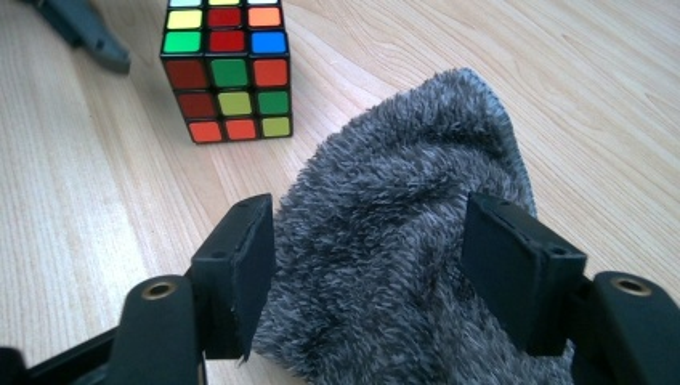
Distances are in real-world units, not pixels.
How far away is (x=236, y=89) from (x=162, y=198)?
0.218 ft

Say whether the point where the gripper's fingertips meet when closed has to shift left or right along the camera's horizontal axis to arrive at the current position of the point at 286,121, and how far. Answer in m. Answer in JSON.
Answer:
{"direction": "left", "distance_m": 0.037}

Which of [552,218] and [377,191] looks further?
[552,218]

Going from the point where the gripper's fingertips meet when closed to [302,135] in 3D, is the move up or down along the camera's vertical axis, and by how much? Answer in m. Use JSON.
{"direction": "up", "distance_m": 0.042}

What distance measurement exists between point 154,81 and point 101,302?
13.7 cm

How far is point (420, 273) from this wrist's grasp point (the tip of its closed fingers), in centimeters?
2.4

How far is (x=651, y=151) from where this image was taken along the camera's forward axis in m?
0.217

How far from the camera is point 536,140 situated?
0.215 meters

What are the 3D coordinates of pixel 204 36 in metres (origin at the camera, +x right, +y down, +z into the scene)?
(-0.060, -0.071, 0.155)

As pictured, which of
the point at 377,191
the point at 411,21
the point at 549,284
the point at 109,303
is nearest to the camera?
the point at 549,284

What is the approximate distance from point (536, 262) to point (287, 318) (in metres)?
0.083

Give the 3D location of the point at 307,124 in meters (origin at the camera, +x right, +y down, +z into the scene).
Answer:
(-0.019, -0.041, 0.208)

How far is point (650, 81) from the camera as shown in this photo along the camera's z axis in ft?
0.833

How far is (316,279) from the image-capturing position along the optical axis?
0.417ft

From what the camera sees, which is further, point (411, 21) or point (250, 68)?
point (411, 21)

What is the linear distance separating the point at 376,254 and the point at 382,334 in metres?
0.028

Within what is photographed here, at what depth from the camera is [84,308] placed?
0.146m

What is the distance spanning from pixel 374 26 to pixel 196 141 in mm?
163

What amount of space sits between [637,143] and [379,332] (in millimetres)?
223

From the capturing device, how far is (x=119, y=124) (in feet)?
0.649

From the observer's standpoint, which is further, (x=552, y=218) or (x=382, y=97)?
(x=382, y=97)

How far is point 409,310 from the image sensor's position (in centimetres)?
10.7

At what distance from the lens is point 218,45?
0.153 meters

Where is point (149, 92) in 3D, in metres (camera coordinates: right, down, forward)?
(-0.115, -0.062, 0.212)

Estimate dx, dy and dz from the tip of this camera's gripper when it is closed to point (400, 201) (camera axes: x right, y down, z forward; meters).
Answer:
(0.012, -0.006, 0.008)

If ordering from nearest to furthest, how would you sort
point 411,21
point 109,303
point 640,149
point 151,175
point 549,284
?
1. point 549,284
2. point 109,303
3. point 151,175
4. point 640,149
5. point 411,21

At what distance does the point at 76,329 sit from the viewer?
14.1 cm
